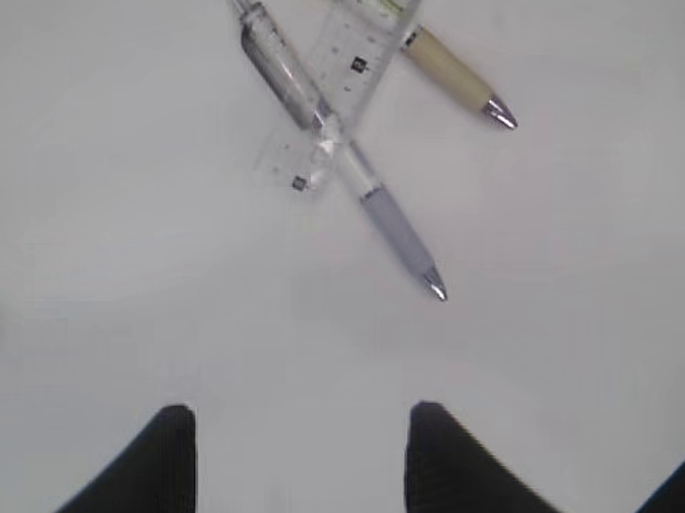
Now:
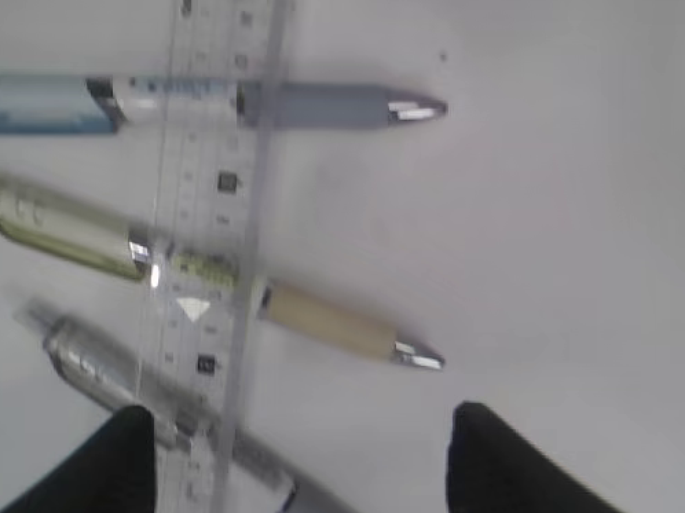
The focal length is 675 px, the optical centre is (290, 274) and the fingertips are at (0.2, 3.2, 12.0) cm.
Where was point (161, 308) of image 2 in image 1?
[342, 13]
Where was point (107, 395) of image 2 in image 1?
[275, 67]
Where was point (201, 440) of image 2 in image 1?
[333, 123]
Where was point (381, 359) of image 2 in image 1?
[475, 111]
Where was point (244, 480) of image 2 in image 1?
[350, 162]
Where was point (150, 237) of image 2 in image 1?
out of view
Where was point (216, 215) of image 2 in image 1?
out of view
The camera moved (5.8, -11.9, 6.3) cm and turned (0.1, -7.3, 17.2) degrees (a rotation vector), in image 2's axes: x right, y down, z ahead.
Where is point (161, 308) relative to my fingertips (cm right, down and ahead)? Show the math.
Match in image 1: (342, 13)
Lens distortion: small
With the camera's turn undone = (342, 13) rotated by (-0.1, 7.3, -17.2) degrees = (348, -5)
Shift in y = -5 - 308 = -313 px
Pixels from centre = -5 - 274 = -279 px
Depth = (focal length * move down - pixels from centre * move ahead) / shift = (675 * (-11.9) - (-279) * 6.3) / (-313) = (-8032.5 - (-1757.7)) / (-313) = -6274.8 / (-313) = 20.0 cm
Right of the camera = (x - centre x) * depth / focal length = (161 - 290) * 20.0 / 675 = -3.8 cm
Down from the camera = (y - centre y) * depth / focal length = (308 - 274) * 20.0 / 675 = 1.0 cm
From the fingertips = (right, down, depth) - fingertips = (-3.8, 1.0, 20.0) - (0.2, 3.2, 12.0) = (-4.0, -2.2, 8.0) cm
Would the fingertips close on that exact spot? no
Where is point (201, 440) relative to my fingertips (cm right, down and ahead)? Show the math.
Match in image 1: (333, 123)
Lens distortion: small
With the camera's turn undone = (333, 123) rotated by (-0.1, 7.3, -17.2) degrees = (372, 103)
Shift in y = 103 - 440 = -337 px
Pixels from centre = 103 - 274 = -171 px
Depth = (focal length * move down - pixels from centre * move ahead) / shift = (675 * (-11.9) - (-171) * 6.3) / (-337) = (-8032.5 - (-1077.3)) / (-337) = -6955.2 / (-337) = 20.6 cm
Right of the camera = (x - centre x) * depth / focal length = (201 - 290) * 20.6 / 675 = -2.7 cm
Down from the camera = (y - centre y) * depth / focal length = (440 - 274) * 20.6 / 675 = 5.1 cm
From the fingertips = (right, down, depth) - fingertips = (-2.7, 5.1, 20.6) - (0.2, 3.2, 12.0) = (-2.9, 1.9, 8.6) cm
Would the fingertips close on that exact spot? no
